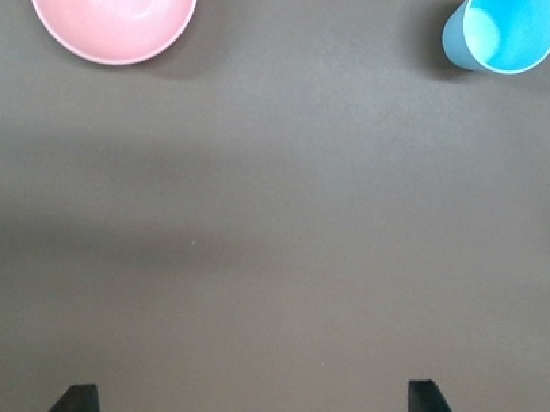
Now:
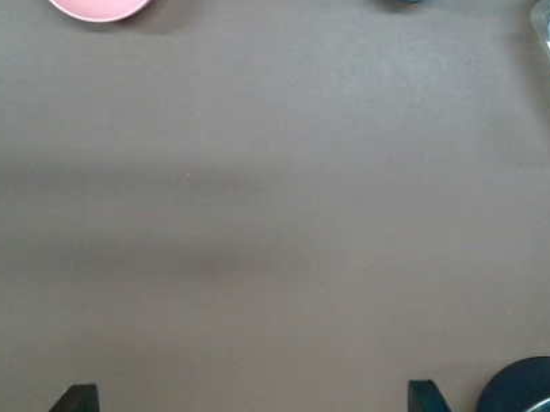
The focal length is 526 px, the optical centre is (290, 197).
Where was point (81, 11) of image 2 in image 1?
[87, 47]
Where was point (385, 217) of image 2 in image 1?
[413, 305]
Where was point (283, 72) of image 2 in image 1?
[315, 135]
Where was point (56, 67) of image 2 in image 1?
[49, 105]
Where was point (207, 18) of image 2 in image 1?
[234, 66]
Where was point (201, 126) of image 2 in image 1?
[214, 188]
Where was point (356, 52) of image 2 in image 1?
[400, 120]
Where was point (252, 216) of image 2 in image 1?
[264, 293]
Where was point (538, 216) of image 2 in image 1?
out of view
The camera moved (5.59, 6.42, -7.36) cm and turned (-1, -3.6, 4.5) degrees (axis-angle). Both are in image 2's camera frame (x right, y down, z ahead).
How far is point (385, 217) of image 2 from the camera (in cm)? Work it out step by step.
Same point in image 1: (413, 305)
Lens distortion: small
With the camera's turn undone = (413, 305) rotated by (1, 3.6, -4.5) degrees = (456, 286)
Parallax in x = 456 − 385 = 71 px
Pixels from centre = 456 − 290 = 166 px
Depth = (focal length × move right − pixels from centre × move ahead) / parallax = (526 × 5.59 − 166 × (-7.36)) / 71 = (2940.34 − (-1221.76)) / 71 = 4162.1 / 71 = 58.6 cm
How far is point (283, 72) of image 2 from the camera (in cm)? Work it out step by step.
Same point in image 1: (315, 135)
Lens distortion: small
With the camera's turn undone = (315, 135) rotated by (1, 3.6, -4.5) degrees = (343, 122)
Parallax in x = 343 − 283 = 60 px
Pixels from centre = 343 − 290 = 53 px
Depth = (focal length × move right − pixels from centre × move ahead) / parallax = (526 × 5.59 − 53 × (-7.36)) / 60 = (2940.34 − (-390.08)) / 60 = 3330.42 / 60 = 55.5 cm
